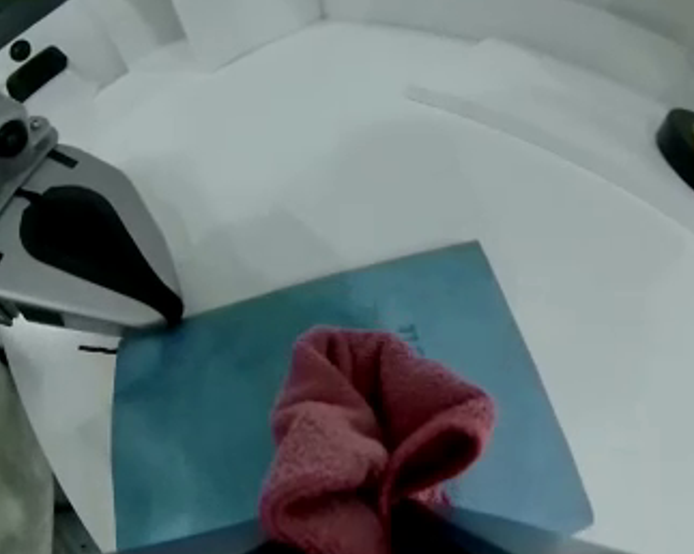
**How far does the blue notebook seen at (203, 421) lie from the point of view of this shot in centimeters? Just the number.**
13.7

**How far does point (486, 329) lie from the point of view of this shot in centimeters? Just the number.**
14.1

**How far does point (261, 398) lie from the point of view of this shot in centimeters? Just the number.**
14.0

